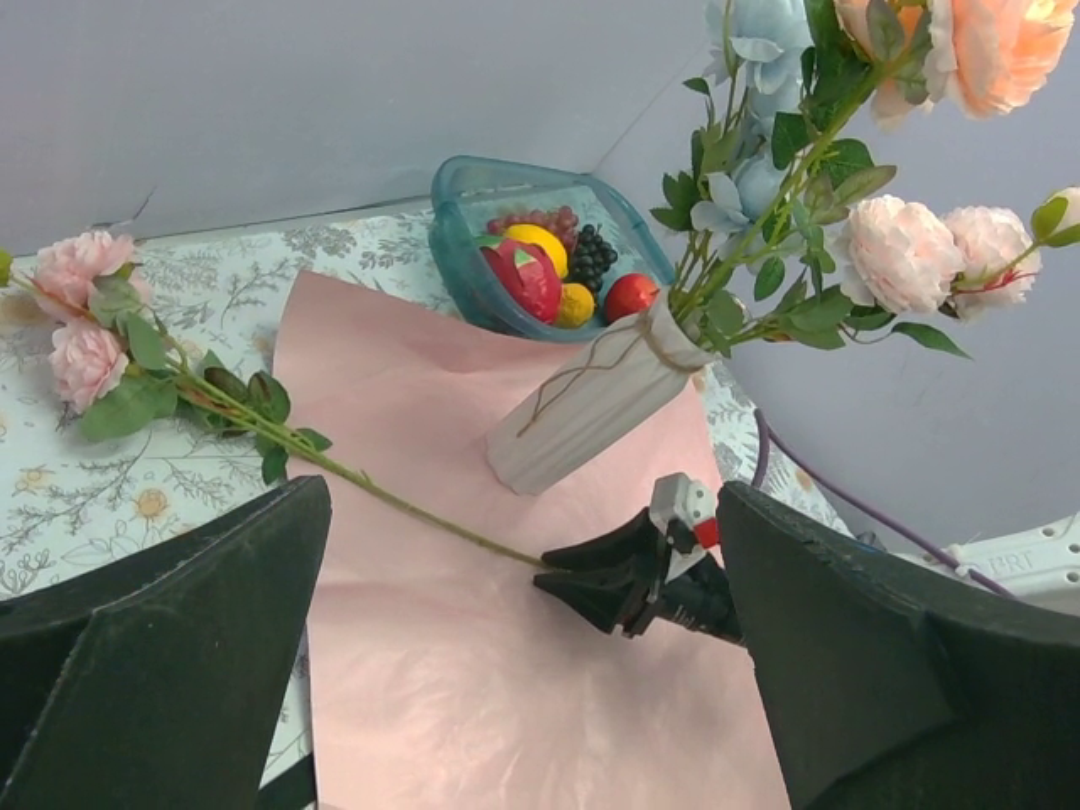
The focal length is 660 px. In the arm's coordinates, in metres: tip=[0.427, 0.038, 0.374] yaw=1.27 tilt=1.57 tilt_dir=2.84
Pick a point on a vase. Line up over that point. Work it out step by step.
Vase: pixel (635, 367)
Spot straight below the gripper: (175, 764)
Offset right in the image: about 0.210 m
Offset up in the image: about 0.271 m
Image right, in the arm's axes = (cos(yaw), sin(yaw)) = (cos(1.27), sin(1.27)) = (0.296, 0.955)
Image up, in the arm's axes = (-sin(yaw), cos(yaw)) = (-0.955, 0.296)
Move = offset right * image right + offset up * image up = 0.210 * (0.296, 0.955) + 0.271 * (-0.955, 0.296) = (-0.197, 0.281) m
Target = tip + move = (0.427, 0.038) + (-0.197, 0.281) = (0.230, 0.319) m
Length of the move = sqrt((-0.197)^2 + 0.281^2) = 0.343 m
Lined up already (within 0.02 m)? 0.343 >= 0.02, so no
